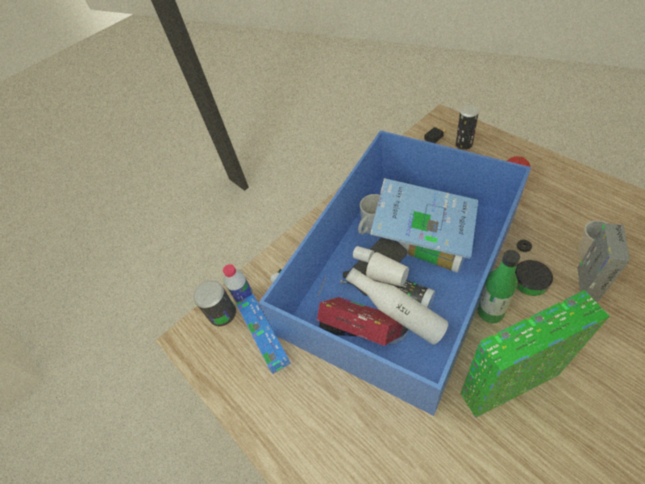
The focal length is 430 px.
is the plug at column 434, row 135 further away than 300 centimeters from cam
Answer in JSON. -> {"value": false}
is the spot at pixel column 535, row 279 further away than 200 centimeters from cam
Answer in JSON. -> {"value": false}
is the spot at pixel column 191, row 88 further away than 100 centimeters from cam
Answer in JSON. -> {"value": true}
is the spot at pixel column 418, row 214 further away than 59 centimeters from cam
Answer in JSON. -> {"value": true}
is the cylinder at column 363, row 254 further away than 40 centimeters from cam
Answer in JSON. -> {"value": true}
